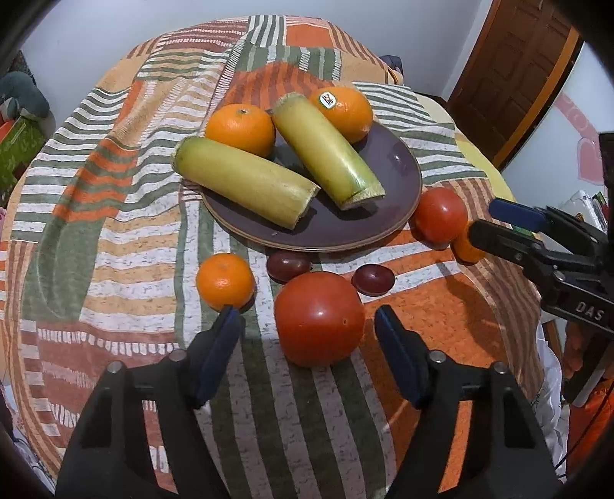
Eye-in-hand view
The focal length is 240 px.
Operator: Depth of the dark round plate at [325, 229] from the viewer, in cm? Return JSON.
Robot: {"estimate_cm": 16.3}
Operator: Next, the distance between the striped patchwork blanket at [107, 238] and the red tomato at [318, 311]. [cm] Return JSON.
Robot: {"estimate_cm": 18.0}
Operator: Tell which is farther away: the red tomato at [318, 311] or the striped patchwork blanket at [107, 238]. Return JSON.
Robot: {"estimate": "striped patchwork blanket"}
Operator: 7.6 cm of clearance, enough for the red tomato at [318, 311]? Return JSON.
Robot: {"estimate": true}
